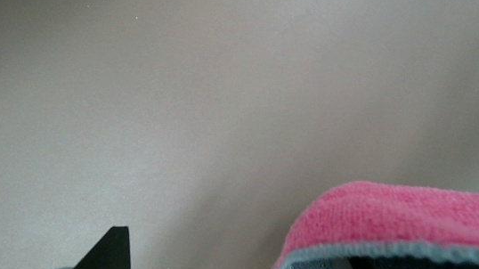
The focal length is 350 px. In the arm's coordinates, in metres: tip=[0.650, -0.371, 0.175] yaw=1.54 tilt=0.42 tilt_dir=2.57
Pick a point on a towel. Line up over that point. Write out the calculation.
Towel: at (470, 240)
Spot straight below the gripper: (204, 218)
Gap right in the picture ≈ 0.068 m
Gap up in the picture ≈ 0.002 m
Picture right, in the arm's axes = (cos(yaw), sin(yaw)) = (cos(1.54), sin(1.54)) = (0.031, 1.000)
Picture up, in the arm's axes = (-sin(yaw), cos(yaw)) = (-1.000, 0.031)
Move = gap right * picture right + gap up * picture up = 0.068 * (0.031, 1.000) + 0.002 * (-1.000, 0.031) = (0.000, 0.068) m
Goal = tip + move = (0.650, -0.371) + (0.000, 0.068) = (0.650, -0.303) m
Length of the move = sqrt(0.000^2 + 0.068^2) = 0.068 m
Lined up before the move (within 0.02 m)? 0.068 >= 0.02, so no
